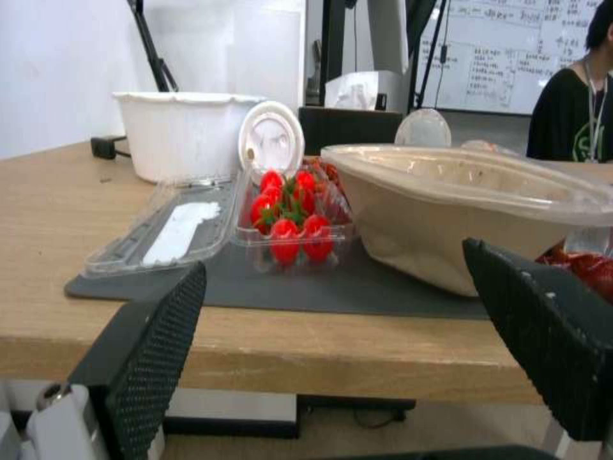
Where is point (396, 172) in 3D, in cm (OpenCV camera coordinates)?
(5.7, -3.1, 20.2)

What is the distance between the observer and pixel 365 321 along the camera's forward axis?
19.7cm

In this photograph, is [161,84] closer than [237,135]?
No

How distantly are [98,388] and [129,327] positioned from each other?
1.7cm

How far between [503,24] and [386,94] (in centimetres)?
90.7

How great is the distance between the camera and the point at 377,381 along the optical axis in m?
0.175

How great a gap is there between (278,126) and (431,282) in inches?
10.17

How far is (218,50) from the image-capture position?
72.4 centimetres

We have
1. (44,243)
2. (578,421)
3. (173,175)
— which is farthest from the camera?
(173,175)

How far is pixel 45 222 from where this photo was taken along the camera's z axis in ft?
1.012

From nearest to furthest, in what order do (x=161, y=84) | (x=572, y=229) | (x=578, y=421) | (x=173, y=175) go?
(x=578, y=421)
(x=572, y=229)
(x=173, y=175)
(x=161, y=84)

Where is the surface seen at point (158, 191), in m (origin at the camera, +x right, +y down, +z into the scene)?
(-0.199, -0.044, 0.406)

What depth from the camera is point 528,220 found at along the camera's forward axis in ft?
0.542

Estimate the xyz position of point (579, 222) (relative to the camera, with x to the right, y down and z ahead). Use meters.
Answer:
(0.136, -0.005, 0.155)

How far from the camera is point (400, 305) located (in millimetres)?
214

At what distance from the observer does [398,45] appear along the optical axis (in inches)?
47.98

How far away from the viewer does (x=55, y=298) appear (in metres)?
0.201

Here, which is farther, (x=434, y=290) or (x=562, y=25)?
(x=562, y=25)

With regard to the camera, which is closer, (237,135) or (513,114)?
(237,135)

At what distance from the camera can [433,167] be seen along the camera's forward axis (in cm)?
29.9

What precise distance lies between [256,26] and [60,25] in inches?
18.19

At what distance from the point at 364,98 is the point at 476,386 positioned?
60.9 cm

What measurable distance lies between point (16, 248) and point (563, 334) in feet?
1.186
